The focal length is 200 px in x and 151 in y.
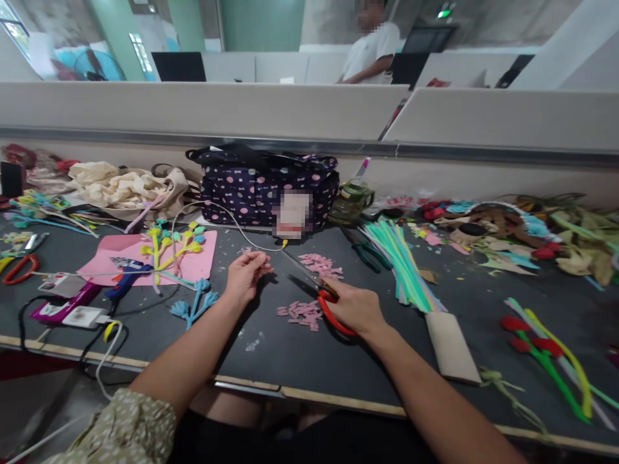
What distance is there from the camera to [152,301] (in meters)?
0.357

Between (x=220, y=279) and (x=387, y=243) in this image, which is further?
(x=387, y=243)

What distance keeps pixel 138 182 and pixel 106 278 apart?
35.7 centimetres

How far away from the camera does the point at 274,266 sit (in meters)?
0.485

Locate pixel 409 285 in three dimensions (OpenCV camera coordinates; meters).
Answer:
(0.200, 0.147, 0.483)

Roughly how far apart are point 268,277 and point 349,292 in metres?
0.180

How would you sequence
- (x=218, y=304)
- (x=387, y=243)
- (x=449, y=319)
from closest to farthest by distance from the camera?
(x=218, y=304) < (x=449, y=319) < (x=387, y=243)

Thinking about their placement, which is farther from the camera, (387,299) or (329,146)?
(329,146)

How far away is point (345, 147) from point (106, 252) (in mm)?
700

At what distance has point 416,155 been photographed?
623mm

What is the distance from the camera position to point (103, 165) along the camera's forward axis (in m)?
0.471

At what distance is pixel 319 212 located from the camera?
0.566 metres

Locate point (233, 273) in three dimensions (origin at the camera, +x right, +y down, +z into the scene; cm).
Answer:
(-14.5, 10.6, 36.8)

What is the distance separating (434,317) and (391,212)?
0.367m

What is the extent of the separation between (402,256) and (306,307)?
0.929ft

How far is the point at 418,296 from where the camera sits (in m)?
0.464

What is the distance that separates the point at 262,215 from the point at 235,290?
0.261 metres

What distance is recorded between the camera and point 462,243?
0.677 m

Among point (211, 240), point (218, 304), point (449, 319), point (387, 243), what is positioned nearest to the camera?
point (218, 304)

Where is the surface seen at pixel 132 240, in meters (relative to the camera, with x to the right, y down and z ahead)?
(-0.470, 0.030, 0.456)

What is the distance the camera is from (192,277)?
0.420 meters

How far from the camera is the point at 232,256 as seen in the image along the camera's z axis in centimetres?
48.7

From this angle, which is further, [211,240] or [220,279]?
[211,240]
